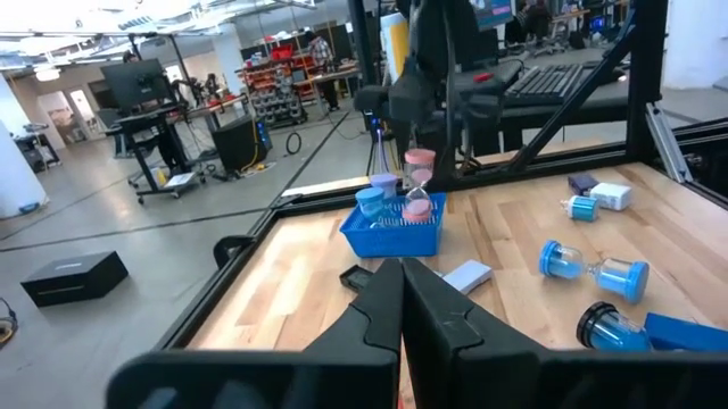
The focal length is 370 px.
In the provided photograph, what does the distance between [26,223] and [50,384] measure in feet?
12.468

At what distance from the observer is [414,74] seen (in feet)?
1.387

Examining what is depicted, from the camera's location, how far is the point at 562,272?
429 mm

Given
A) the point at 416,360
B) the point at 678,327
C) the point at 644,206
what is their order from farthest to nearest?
the point at 644,206 → the point at 678,327 → the point at 416,360

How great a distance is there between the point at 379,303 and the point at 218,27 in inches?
228.43

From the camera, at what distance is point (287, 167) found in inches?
167.38

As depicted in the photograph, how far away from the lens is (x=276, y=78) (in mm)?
5224

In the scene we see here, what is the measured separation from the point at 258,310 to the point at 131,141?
4187mm

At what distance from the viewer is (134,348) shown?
73.51 inches

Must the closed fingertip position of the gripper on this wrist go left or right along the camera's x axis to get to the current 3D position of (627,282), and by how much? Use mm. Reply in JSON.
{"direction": "right", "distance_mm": 256}

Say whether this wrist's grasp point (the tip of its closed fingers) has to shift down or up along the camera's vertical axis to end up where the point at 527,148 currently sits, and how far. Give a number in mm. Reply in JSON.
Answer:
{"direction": "up", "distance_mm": 134}

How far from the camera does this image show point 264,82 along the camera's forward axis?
17.172 feet

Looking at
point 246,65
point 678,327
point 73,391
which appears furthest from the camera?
point 246,65

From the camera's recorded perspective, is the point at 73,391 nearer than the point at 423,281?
No

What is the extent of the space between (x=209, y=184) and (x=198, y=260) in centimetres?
192.7

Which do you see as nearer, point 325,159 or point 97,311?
point 97,311

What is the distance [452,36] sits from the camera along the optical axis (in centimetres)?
37.0

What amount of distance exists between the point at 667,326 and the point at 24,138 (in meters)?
6.739

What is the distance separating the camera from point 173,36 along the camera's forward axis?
15.703 ft

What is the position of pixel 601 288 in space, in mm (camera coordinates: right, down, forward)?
(263, 90, 411)

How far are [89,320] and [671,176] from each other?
2.803 m

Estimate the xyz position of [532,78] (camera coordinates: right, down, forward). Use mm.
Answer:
(491, -383, 1086)

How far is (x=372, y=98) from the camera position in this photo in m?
0.476

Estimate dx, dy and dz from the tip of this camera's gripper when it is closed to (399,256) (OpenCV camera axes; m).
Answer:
(0.040, 0.055, 0.456)

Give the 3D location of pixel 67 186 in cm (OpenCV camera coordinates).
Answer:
(-421.3, -29.5, 511.8)

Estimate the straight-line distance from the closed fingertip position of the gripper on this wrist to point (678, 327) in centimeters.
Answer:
35.5
